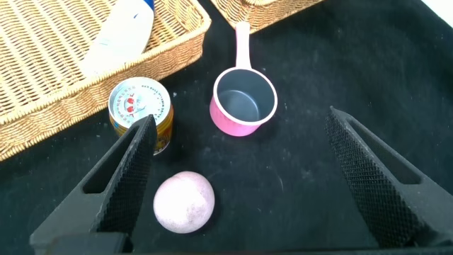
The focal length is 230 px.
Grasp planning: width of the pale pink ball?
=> 0.066 m
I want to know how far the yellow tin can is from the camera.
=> 0.232 m
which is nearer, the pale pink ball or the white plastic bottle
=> the pale pink ball
